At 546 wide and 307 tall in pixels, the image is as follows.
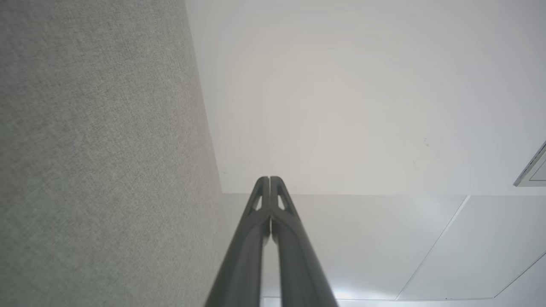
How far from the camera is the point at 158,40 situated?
22.3 cm

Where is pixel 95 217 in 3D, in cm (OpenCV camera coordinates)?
(-12.9, 5.3, 14.7)

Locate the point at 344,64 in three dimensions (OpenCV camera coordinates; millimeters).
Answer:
(181, -202, 526)

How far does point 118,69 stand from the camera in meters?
0.165

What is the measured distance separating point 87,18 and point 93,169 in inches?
4.09

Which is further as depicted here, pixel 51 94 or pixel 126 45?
pixel 126 45

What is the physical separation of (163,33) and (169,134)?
0.113 m

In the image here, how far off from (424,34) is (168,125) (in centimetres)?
57.2

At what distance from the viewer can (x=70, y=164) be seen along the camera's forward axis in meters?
0.128

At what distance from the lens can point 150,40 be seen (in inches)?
8.17

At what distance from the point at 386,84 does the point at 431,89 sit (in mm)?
118

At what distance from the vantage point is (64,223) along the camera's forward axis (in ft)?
0.409

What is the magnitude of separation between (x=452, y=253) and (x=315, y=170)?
0.737 metres

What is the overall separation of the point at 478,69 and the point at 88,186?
76.3cm

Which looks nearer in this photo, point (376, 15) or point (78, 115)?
point (78, 115)

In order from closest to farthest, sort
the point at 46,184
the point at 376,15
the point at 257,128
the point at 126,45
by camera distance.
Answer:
the point at 46,184 < the point at 126,45 < the point at 376,15 < the point at 257,128

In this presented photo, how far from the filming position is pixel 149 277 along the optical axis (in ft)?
0.692

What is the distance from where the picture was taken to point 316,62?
20.99 inches

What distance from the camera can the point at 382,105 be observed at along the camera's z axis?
1.873 ft

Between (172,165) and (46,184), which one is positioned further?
(172,165)

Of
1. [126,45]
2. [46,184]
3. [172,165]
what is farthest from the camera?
[172,165]

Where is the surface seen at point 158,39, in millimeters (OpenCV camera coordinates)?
(-123, -113, 222)

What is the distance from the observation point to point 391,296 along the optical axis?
3.439 ft
